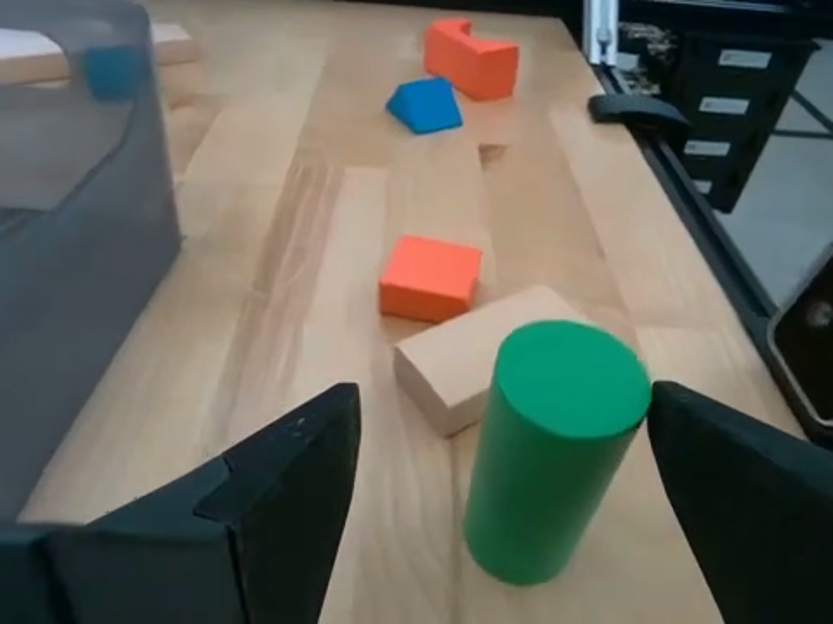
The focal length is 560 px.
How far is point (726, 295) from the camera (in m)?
0.221
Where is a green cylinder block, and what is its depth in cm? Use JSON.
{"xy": [552, 453], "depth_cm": 9.9}
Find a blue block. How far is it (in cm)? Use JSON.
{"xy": [424, 106], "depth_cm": 30.2}
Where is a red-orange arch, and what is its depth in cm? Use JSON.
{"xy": [471, 56], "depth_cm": 32.9}
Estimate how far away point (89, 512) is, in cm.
13.9
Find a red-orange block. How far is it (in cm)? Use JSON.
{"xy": [429, 276], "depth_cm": 19.3}
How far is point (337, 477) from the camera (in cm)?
9.1
